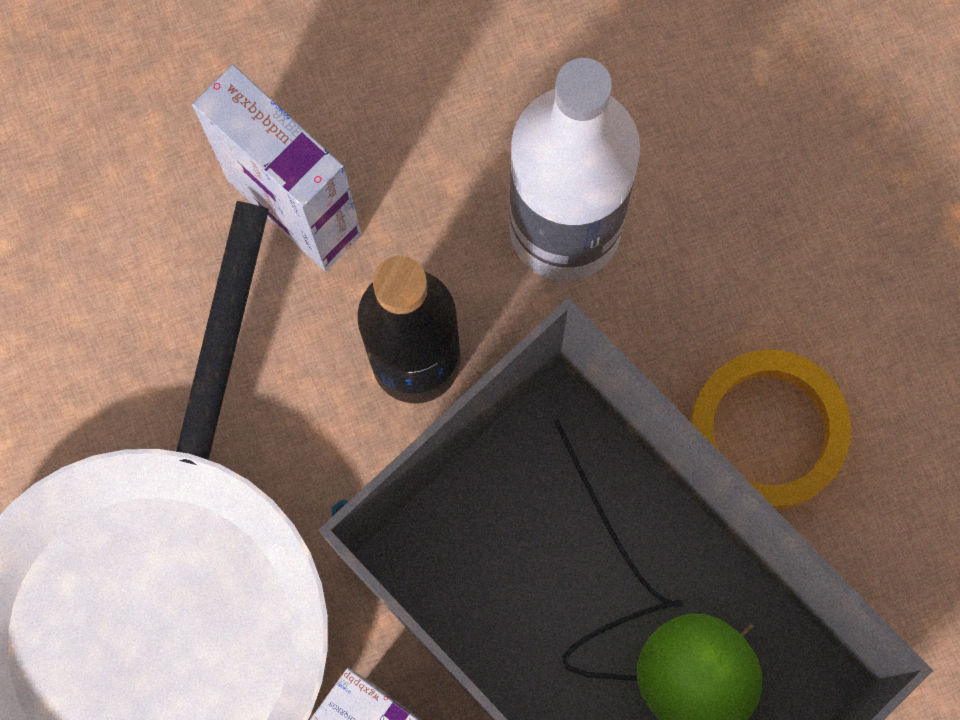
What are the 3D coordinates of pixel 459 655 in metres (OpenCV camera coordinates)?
(-0.013, 0.193, 1.331)

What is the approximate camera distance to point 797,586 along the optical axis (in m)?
1.279

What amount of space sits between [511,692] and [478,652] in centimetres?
3.4

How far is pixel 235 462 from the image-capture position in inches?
53.53

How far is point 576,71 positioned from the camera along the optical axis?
1.094 metres

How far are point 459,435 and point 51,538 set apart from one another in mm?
286

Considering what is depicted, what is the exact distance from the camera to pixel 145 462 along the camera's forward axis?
4.340 feet

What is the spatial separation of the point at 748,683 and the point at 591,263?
29.2cm

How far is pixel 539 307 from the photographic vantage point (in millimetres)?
1378

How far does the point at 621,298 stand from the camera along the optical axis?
137.9 cm

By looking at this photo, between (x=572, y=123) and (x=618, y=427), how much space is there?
0.302m

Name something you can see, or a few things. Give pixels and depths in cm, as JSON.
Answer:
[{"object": "bottle", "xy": [572, 174], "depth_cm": 117.2}, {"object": "box", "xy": [279, 167], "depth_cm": 122.2}]

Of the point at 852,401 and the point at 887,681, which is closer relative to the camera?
the point at 887,681

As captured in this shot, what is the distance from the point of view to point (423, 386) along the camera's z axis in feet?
4.288

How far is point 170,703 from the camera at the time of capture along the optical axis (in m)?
1.326

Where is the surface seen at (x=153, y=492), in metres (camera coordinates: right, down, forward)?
(-0.215, 0.087, 1.347)

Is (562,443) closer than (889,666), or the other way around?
(889,666)

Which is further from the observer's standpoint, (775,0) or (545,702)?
(775,0)
